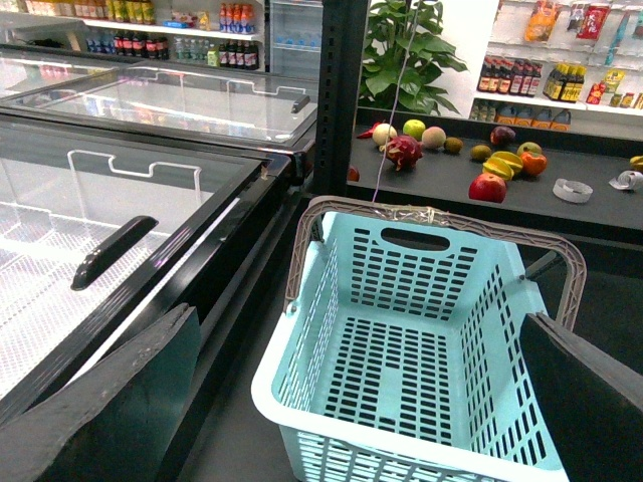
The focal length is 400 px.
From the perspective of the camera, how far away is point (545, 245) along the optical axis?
0.390 metres

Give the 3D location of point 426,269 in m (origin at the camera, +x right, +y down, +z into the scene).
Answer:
(0.174, 0.039, 0.664)

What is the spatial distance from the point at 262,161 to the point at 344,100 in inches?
8.56

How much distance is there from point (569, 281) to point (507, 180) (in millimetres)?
955

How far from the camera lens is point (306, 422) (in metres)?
0.335

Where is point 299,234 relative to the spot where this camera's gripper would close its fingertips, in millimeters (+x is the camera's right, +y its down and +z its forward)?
(-33, -31, 325)

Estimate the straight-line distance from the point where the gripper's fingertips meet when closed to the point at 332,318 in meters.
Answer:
0.576

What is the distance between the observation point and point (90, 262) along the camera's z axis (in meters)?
0.535

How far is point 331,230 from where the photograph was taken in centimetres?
59.8

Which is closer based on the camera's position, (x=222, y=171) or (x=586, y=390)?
(x=586, y=390)

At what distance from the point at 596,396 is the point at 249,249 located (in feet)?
2.210

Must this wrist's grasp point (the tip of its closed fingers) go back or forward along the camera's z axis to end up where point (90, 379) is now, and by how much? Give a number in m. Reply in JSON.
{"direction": "back", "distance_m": 0.032}

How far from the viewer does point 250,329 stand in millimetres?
668

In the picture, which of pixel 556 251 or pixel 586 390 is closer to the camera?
pixel 586 390

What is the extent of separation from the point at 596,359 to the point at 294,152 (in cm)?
88.8

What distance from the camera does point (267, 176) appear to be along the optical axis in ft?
2.707

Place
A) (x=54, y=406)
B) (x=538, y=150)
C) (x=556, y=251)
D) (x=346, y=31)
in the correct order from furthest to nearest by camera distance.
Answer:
(x=538, y=150) → (x=346, y=31) → (x=556, y=251) → (x=54, y=406)

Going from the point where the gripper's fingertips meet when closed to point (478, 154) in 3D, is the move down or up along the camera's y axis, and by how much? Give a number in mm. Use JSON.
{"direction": "up", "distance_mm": 340}

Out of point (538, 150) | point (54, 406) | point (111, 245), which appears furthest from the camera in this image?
point (538, 150)

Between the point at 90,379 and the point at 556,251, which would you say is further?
the point at 556,251

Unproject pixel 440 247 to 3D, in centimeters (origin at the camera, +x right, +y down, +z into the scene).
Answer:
(19.5, 0.2, 65.6)

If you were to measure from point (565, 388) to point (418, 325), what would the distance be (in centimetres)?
64.6

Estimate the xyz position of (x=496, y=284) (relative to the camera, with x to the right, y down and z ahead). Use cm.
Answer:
(25.5, 5.6, 58.0)

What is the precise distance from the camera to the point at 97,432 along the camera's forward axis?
62 mm

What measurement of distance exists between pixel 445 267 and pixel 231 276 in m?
0.350

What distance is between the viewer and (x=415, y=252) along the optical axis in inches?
25.69

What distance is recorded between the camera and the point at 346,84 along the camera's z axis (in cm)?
82.7
